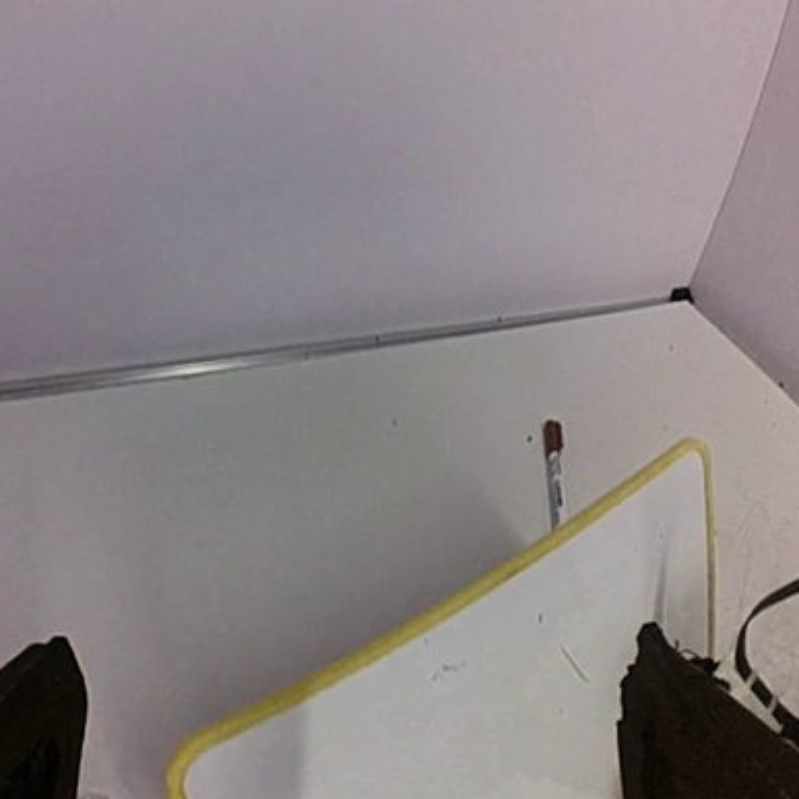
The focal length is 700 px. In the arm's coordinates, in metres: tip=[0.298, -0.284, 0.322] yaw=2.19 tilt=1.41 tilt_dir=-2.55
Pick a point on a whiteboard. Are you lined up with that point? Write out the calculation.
Whiteboard: pixel (471, 721)
Spot straight below the gripper: below the image
Gap right in the image: about 0.070 m
Gap up in the image: about 0.064 m
Image right, in the arm's axes = (cos(yaw), sin(yaw)) = (cos(2.19), sin(2.19)) = (-0.580, 0.814)
Image up, in the arm's axes = (-sin(yaw), cos(yaw)) = (-0.814, -0.580)
Move = gap right * image right + gap up * image up = 0.070 * (-0.580, 0.814) + 0.064 * (-0.814, -0.580) = (-0.093, 0.020) m
New position = tip + move = (0.298, -0.284) + (-0.093, 0.020) = (0.205, -0.264) m
Distance to move = sqrt((-0.093)^2 + 0.020^2) = 0.095 m
Lined up (within 0.02 m)? 0.095 >= 0.02, so no
